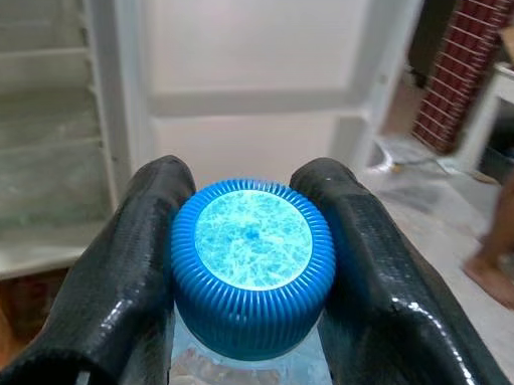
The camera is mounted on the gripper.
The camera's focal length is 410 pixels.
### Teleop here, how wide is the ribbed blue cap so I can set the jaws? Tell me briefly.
About 0.027 m.

